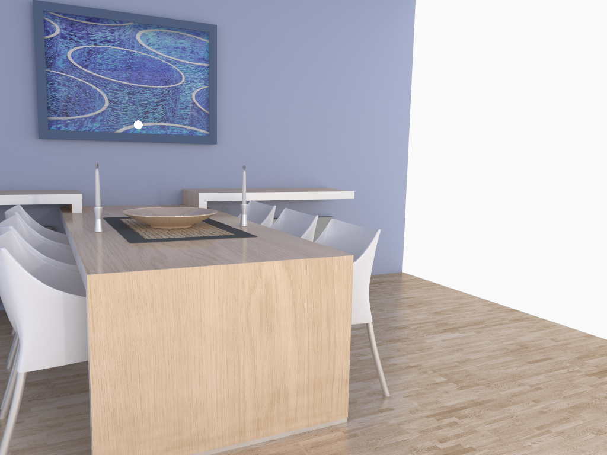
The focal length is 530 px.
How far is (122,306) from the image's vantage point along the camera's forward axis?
1.74m

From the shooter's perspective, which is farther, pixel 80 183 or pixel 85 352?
pixel 80 183

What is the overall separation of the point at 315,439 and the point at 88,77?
9.55ft

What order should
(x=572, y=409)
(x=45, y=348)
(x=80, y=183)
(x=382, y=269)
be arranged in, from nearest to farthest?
1. (x=45, y=348)
2. (x=572, y=409)
3. (x=80, y=183)
4. (x=382, y=269)

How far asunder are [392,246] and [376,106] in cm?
134

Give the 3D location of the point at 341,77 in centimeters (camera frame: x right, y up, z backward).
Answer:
(34, 132, -463)

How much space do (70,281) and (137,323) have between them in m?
0.62

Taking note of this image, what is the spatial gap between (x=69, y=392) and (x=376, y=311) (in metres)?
2.14

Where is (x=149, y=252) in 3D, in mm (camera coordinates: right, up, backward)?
(-615, -98, -2095)

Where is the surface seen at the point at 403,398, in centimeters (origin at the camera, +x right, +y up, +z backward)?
(47, -80, -246)

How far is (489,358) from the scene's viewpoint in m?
2.98

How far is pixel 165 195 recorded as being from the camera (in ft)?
13.4

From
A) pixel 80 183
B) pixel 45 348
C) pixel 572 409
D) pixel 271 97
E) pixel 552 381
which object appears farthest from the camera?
pixel 271 97

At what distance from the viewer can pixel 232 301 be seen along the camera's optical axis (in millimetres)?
1919

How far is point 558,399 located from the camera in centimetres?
249

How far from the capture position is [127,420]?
70.9 inches

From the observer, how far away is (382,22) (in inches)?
187

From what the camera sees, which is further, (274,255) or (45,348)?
(274,255)

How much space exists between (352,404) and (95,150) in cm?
263

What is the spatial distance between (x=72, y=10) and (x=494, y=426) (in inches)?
141

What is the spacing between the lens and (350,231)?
105 inches

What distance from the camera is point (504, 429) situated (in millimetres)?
2193

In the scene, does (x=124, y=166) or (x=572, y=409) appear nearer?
(x=572, y=409)
